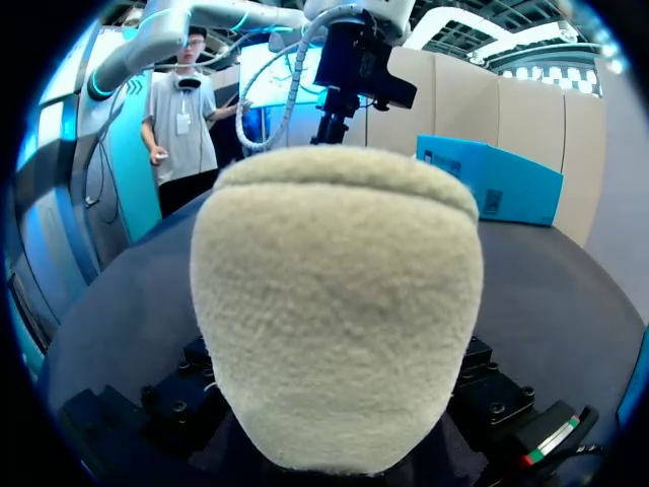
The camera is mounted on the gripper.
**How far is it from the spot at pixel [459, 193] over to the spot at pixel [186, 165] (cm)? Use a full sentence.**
The estimated distance from the spot at pixel [186, 165] to the spot at pixel [459, 193] is 126.3 cm.

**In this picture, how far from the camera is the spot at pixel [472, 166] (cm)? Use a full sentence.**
Seen from the camera, the spot at pixel [472, 166] lies at a depth of 32.6 cm.

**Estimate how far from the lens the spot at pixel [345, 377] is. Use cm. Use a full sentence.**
The spot at pixel [345, 377] has a depth from the camera of 4.1 cm.

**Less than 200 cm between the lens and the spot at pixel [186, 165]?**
Yes.

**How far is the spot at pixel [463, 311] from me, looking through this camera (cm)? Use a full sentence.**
The distance between the lens and the spot at pixel [463, 311] is 4.3 cm.

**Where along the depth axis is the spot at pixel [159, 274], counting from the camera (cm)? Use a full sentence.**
Measured from the camera, the spot at pixel [159, 274] is 19.2 cm away.

